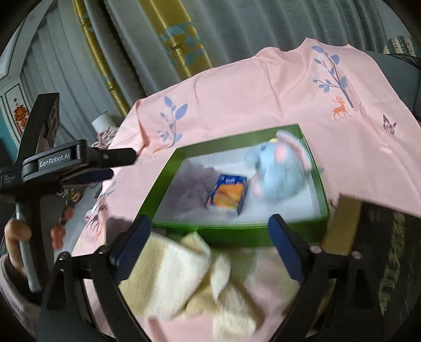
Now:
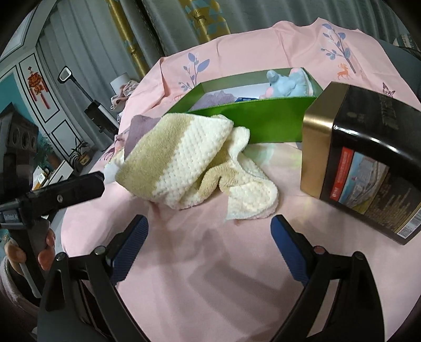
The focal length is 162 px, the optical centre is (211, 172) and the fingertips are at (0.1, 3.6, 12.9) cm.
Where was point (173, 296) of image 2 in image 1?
out of view
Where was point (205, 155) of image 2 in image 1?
[186, 290]
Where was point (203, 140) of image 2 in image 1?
[182, 274]
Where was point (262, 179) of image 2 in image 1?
[242, 313]
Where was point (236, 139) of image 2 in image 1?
[217, 273]
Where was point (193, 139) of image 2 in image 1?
[171, 272]
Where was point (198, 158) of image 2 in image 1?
[180, 293]
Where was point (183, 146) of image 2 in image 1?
[162, 278]
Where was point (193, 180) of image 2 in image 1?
[178, 307]
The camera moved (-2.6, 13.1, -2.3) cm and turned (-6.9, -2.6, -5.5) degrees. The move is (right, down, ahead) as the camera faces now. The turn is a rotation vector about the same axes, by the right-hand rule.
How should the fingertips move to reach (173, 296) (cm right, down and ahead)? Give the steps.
In image 1: out of view, so can't triangulate
Depth ≈ 11.5 cm
Right of the camera ≈ -3.5 cm
Down from the camera ≈ 11.6 cm
From the fingertips = (right, down, depth) − fingertips = (-3.5, 11.6, 11.5) − (0.1, 3.6, 12.9) = (-3.6, 8.0, -1.4) cm
Between the fingers? no
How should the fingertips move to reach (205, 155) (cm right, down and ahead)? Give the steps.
In image 1: (186, 290)
Lens distortion: too large to triangulate
Depth ≈ 18.3 cm
Right of the camera = (x − centre x) × depth / focal length = (205 − 211) × 18.3 / 162 = -0.7 cm
Down from the camera = (y − centre y) × depth / focal length = (155 − 172) × 18.3 / 162 = -1.9 cm
From the fingertips = (right, down, depth) − fingertips = (-0.7, -1.9, 18.3) − (0.1, 3.6, 12.9) = (-0.8, -5.5, 5.4) cm
Between the fingers? no
